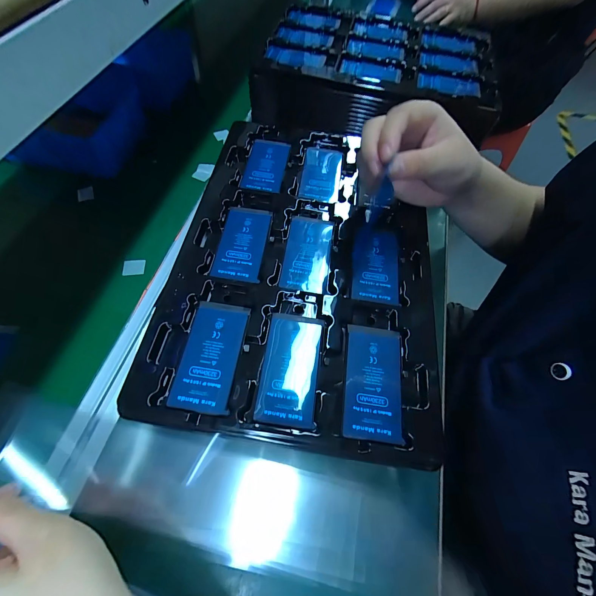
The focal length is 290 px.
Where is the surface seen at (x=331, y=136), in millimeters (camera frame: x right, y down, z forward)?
(40, -192, 345)

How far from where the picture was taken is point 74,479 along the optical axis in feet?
0.76

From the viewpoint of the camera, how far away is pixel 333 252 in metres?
0.28

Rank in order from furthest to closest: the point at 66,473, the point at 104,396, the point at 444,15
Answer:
the point at 444,15, the point at 104,396, the point at 66,473

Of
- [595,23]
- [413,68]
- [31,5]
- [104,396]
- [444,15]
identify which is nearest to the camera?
[31,5]

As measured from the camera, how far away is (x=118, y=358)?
300 millimetres

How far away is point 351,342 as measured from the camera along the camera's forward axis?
0.776ft

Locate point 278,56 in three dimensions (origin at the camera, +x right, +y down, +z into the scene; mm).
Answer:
(-28, -344, 415)

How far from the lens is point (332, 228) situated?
29.0cm

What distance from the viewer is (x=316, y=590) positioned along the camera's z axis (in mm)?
223

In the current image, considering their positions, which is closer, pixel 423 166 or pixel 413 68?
pixel 423 166

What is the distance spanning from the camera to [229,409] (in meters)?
0.21

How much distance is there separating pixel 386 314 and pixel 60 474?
0.29m

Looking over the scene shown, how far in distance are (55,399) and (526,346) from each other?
0.41 m

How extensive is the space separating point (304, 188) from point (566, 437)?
0.30 m

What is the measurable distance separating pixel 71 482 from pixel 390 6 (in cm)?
110.1

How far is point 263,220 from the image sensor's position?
28.7 cm

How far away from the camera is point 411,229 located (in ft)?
0.94

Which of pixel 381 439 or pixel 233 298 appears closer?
pixel 381 439

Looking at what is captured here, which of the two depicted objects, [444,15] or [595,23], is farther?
[595,23]

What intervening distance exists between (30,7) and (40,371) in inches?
11.23

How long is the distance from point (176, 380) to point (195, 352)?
2.4 centimetres

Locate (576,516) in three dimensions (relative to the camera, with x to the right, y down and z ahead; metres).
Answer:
(0.159, 0.124, 0.166)
